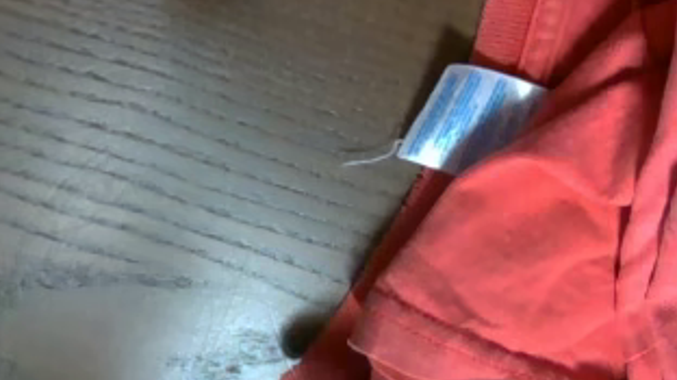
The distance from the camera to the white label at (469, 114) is twenty centimetres.
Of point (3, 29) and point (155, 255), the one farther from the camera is point (155, 255).
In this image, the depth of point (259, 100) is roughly twenty centimetres.
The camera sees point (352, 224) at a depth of twenty-two centimetres.
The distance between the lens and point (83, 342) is twenty-two centimetres.
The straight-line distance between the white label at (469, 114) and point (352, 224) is five centimetres.
